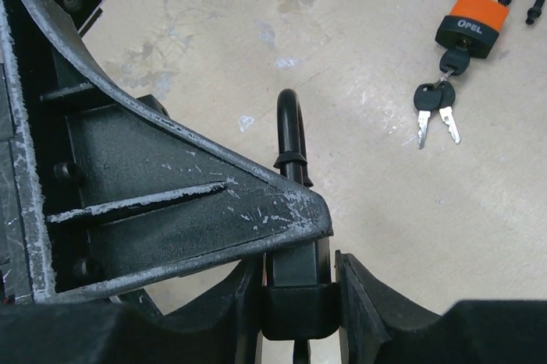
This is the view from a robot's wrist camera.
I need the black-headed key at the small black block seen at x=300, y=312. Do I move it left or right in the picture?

Left

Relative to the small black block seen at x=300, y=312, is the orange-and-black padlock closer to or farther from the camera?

Farther

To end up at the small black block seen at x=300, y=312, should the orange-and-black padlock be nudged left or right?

Left

